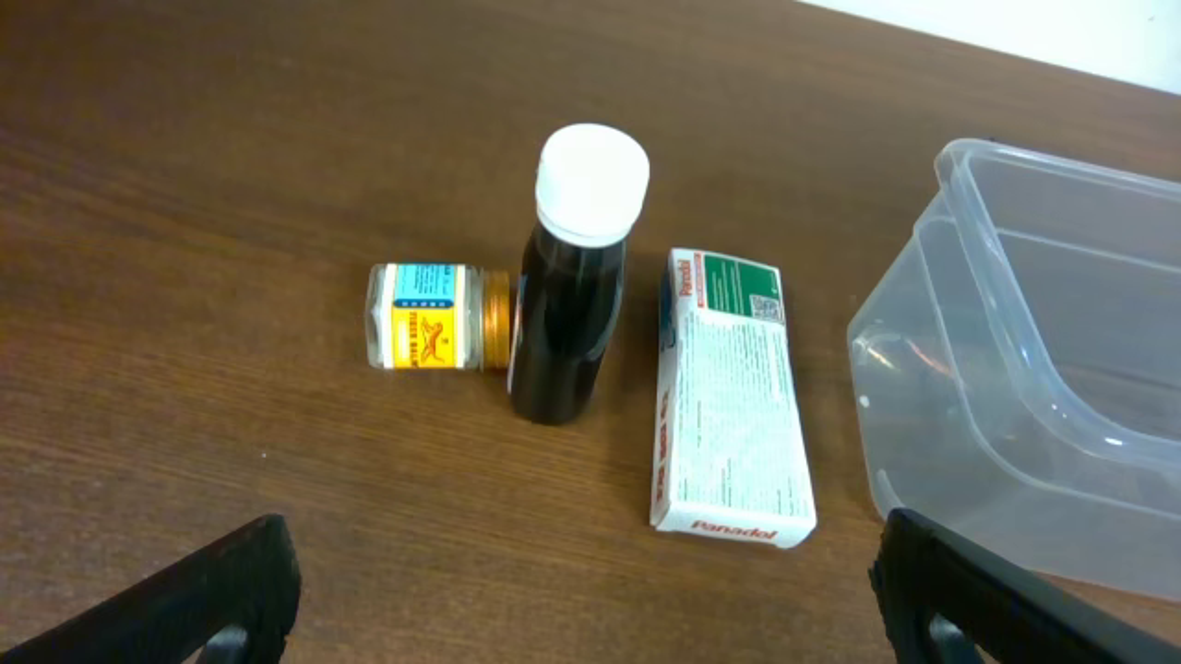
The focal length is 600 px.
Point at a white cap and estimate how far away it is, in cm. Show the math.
Position in the image: (593, 172)
Endpoints: (579, 246), (602, 126)
Size in the image = sqrt((602 - 579)^2 + (246 - 126)^2) = 122 px
True size: about 3.5 cm
Depth = focal length * true size / size in the image = 600 * 3.5 / 122 = 17.2 cm
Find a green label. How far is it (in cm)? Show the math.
Position in the image: (744, 294)
Endpoints: (706, 281), (782, 297)
Size in the image = sqrt((782 - 706)^2 + (297 - 281)^2) = 78 px
True size: about 3.4 cm
Depth = focal length * true size / size in the image = 600 * 3.4 / 78 = 26.2 cm
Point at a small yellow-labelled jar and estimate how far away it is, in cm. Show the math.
Position in the image: (436, 303)
Endpoints: (437, 264), (437, 367)
Size in the image = 367 - 264 = 103 px
True size: about 3.8 cm
Depth = focal length * true size / size in the image = 600 * 3.8 / 103 = 22.1 cm
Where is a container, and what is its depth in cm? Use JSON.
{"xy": [1015, 331], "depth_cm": 17.4}
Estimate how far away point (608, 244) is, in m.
0.168
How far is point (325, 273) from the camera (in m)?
0.260
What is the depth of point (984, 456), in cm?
18.9
